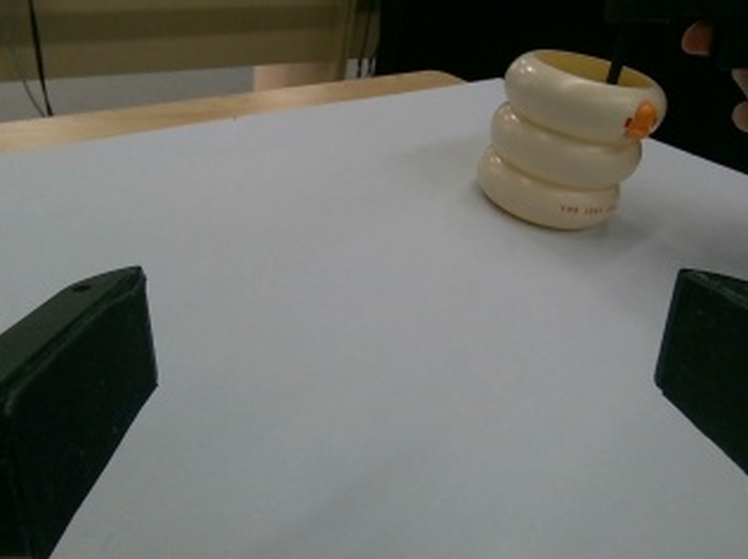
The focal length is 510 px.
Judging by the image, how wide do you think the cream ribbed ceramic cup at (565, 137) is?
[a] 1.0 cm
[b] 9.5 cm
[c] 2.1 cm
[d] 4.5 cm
[b] 9.5 cm
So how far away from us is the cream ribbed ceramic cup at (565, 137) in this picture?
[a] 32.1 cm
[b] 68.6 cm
[a] 32.1 cm
